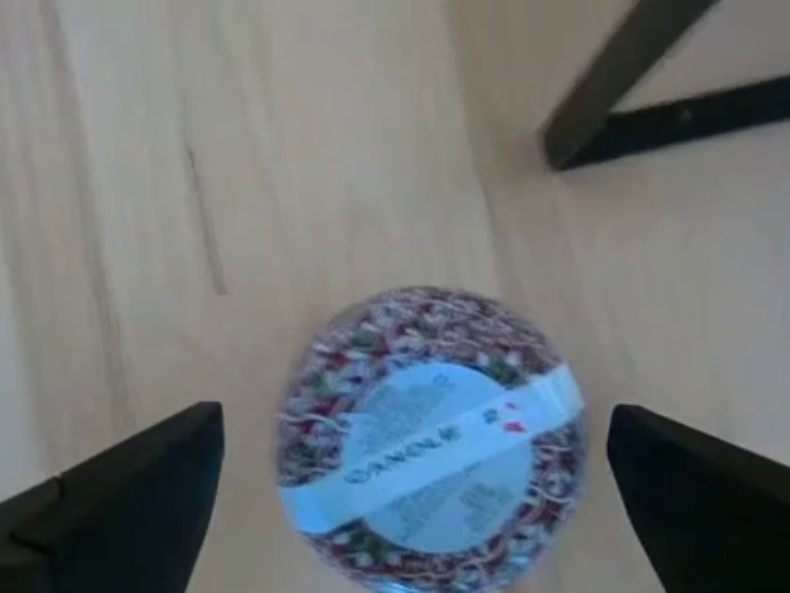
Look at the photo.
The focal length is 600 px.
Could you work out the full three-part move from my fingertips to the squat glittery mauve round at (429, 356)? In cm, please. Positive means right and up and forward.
0.1, 1.3, 0.4
